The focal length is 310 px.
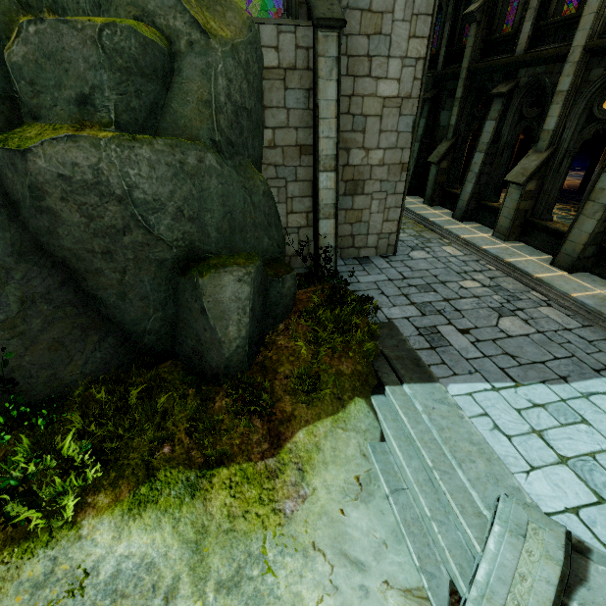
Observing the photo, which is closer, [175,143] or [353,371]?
[175,143]

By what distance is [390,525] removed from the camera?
14.0ft

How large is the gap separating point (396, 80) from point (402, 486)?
9.35m

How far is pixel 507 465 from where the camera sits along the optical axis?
4.33m

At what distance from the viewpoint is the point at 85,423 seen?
466 cm

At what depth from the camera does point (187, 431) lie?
16.8ft

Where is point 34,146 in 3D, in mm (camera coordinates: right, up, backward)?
(-3384, 1973, -4008)

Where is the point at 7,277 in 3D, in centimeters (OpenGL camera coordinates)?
(-414, 35, -444)

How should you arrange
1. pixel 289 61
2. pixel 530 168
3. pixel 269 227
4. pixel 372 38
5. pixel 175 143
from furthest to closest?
pixel 530 168
pixel 372 38
pixel 289 61
pixel 269 227
pixel 175 143

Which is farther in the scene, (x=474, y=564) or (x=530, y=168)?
(x=530, y=168)

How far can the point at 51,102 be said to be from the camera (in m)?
4.49

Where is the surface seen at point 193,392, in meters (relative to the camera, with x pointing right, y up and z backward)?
(-1.98, -1.64, -5.73)

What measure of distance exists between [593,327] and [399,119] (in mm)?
7130

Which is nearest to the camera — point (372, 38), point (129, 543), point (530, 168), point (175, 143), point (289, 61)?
point (129, 543)

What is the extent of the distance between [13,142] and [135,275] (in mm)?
2219

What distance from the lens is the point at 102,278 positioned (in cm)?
501

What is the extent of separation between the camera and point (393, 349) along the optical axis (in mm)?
6465

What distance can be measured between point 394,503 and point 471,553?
99 centimetres

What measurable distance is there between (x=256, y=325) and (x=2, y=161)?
4.26m

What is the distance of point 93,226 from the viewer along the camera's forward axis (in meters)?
4.48

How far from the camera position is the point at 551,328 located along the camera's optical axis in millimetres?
7103

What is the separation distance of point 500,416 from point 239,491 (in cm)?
424

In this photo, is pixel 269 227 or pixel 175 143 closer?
pixel 175 143
